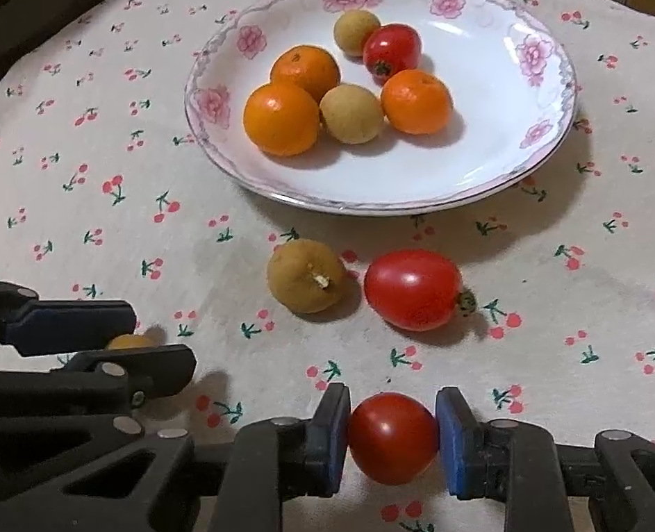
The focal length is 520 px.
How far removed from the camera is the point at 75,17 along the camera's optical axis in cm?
35.3

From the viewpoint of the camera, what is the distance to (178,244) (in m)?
0.23

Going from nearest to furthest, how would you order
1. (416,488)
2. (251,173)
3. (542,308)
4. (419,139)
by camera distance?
(416,488), (542,308), (251,173), (419,139)

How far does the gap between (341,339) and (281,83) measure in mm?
116

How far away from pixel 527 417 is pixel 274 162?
6.05 inches

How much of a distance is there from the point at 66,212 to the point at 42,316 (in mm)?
113

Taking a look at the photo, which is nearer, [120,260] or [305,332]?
[305,332]

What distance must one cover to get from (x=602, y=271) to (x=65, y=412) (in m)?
0.20

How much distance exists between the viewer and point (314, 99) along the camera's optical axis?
0.736 feet

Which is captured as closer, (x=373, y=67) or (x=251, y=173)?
(x=251, y=173)

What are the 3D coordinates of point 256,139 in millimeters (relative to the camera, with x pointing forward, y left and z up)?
(226, 32, 56)

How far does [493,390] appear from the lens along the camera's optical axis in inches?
7.09

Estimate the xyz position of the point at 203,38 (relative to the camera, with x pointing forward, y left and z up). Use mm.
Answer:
(314, 85, 150)

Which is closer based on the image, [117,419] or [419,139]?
[117,419]

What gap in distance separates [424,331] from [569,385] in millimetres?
60

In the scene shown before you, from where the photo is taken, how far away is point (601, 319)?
186 millimetres

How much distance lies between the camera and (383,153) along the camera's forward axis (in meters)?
0.23

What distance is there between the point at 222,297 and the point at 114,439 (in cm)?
11.5

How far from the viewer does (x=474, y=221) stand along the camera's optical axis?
215 mm

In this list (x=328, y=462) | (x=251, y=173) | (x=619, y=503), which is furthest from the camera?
(x=251, y=173)

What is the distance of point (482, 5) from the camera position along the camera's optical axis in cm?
25.9

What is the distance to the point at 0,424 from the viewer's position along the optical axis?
0.09 metres

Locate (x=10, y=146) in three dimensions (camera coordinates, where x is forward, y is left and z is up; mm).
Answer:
(283, 207, 77)
